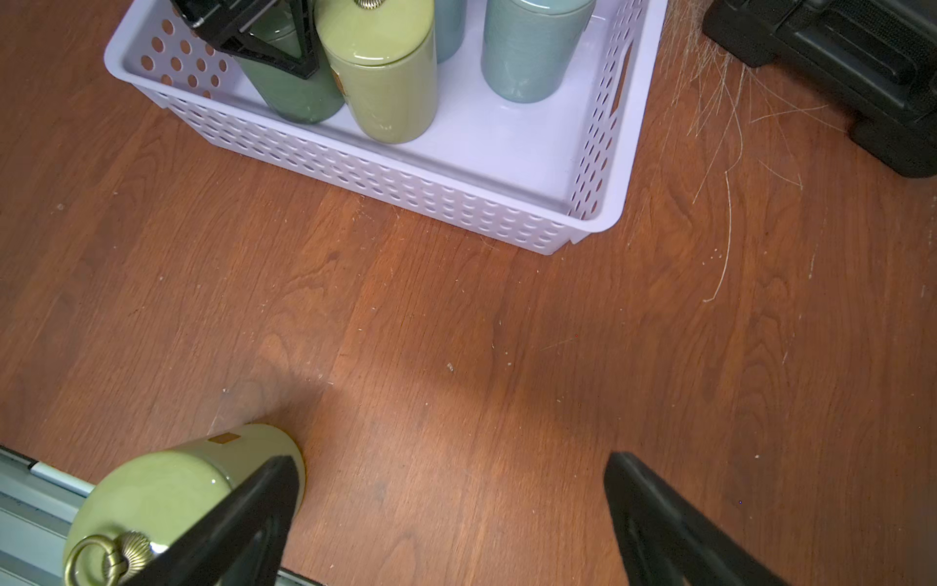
1. How far forward, along the gripper's axis, is the tea canister at pixel 161,491 from the tips of the jaws?
(A) 71 mm
(B) 33 mm
(B) 33 mm
2. How far forward, along the gripper's axis, is the olive canister at pixel 378,41 from the tips of the jaws?
(A) 372 mm
(B) 91 mm
(C) 184 mm
(C) 184 mm
3. In the photo, does the tea canister at pixel 161,491 appear to the left of the hand?
(A) No
(B) Yes
(B) Yes
4. Estimate the left/right move needed to align the gripper with the olive canister at pixel 378,41.
(A) right 50 mm
(B) left 50 mm
(B) left 50 mm
